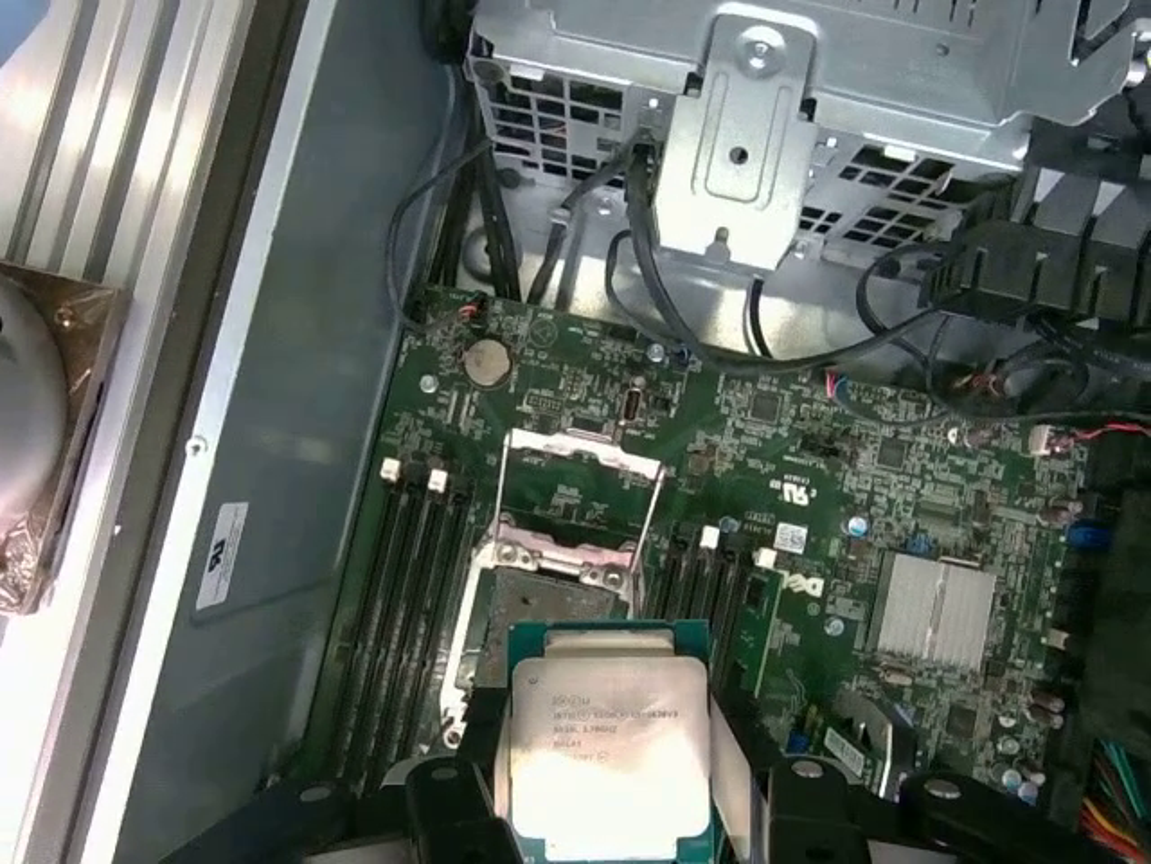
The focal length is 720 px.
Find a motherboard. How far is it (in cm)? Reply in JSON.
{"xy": [869, 566], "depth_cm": 30.7}
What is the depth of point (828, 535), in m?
0.308
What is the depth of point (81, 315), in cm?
33.2
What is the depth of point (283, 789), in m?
0.105
